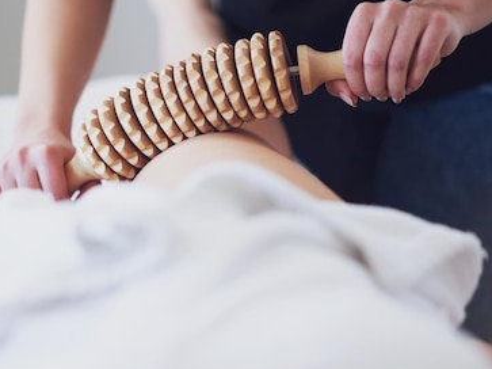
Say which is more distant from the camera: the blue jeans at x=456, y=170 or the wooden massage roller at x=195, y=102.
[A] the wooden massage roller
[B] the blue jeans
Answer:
[B]
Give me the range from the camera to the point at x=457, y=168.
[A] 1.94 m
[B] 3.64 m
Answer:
[A]
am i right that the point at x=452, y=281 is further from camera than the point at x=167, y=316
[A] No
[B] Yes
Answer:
[B]
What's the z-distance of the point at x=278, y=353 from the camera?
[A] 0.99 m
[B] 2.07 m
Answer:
[A]
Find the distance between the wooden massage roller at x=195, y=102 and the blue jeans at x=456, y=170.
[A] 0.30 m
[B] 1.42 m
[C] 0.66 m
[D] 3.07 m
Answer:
[C]
